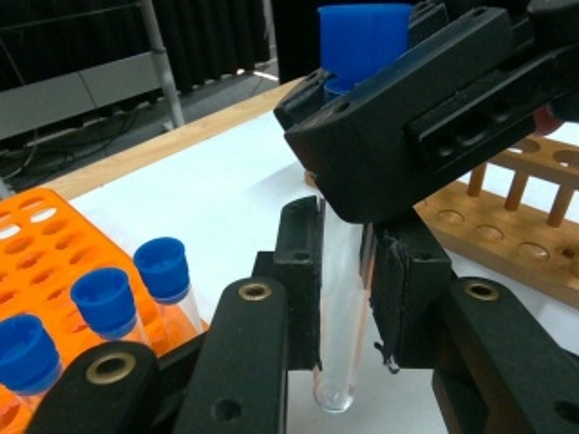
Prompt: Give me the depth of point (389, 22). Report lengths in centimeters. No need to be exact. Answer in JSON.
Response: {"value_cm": 6}

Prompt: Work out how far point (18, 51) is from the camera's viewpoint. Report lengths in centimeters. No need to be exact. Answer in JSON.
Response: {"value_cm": 164}

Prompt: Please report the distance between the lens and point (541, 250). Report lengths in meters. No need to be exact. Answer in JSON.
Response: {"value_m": 0.26}

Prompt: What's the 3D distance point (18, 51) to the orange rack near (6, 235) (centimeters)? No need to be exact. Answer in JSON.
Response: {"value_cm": 178}

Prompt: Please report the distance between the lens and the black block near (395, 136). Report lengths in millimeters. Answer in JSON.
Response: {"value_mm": 61}

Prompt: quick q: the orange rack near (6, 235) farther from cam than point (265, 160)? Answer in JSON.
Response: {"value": false}

